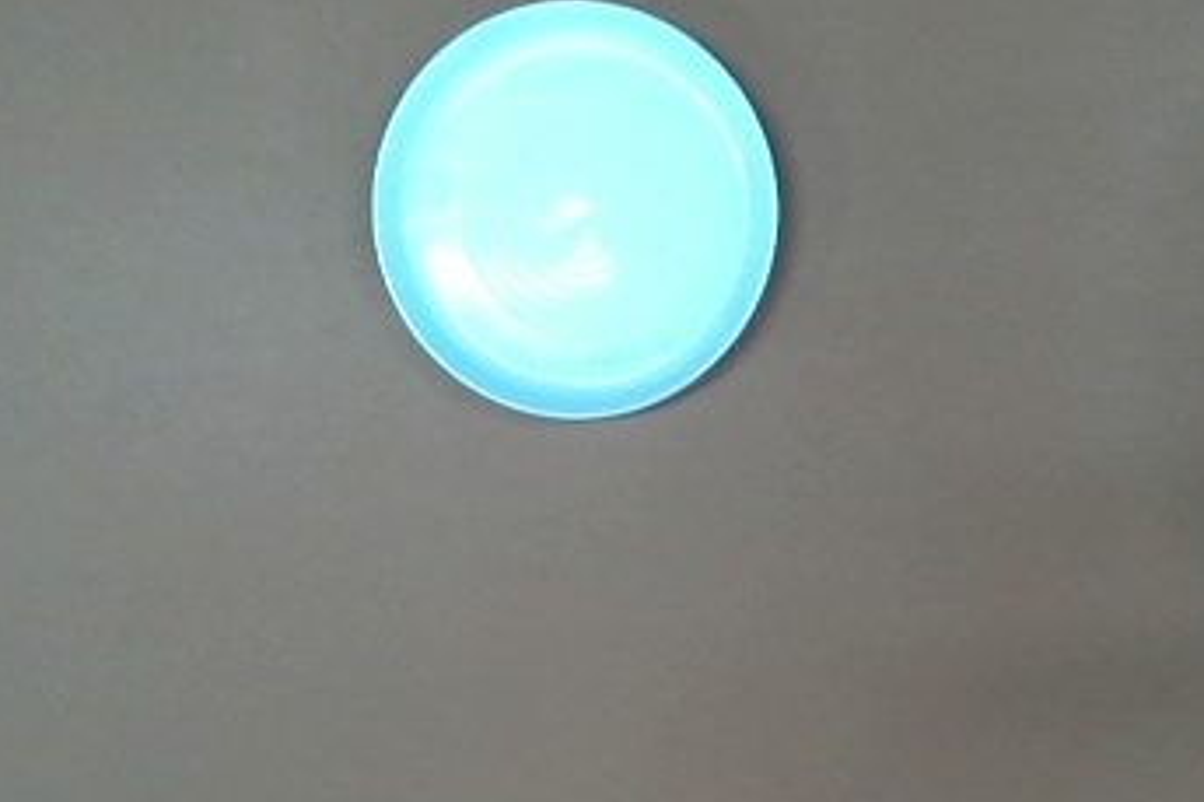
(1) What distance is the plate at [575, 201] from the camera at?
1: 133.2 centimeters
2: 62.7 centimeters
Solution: 2
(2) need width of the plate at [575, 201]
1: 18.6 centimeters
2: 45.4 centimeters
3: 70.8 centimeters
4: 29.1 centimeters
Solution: 1
